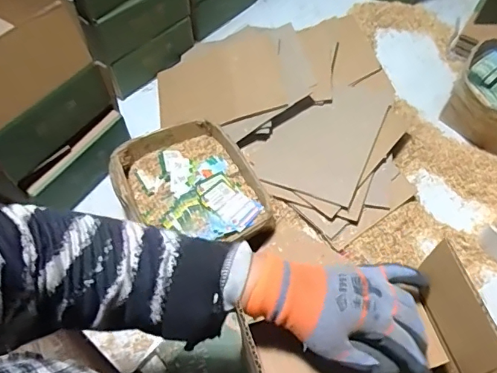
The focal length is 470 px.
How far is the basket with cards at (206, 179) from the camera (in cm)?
73.2
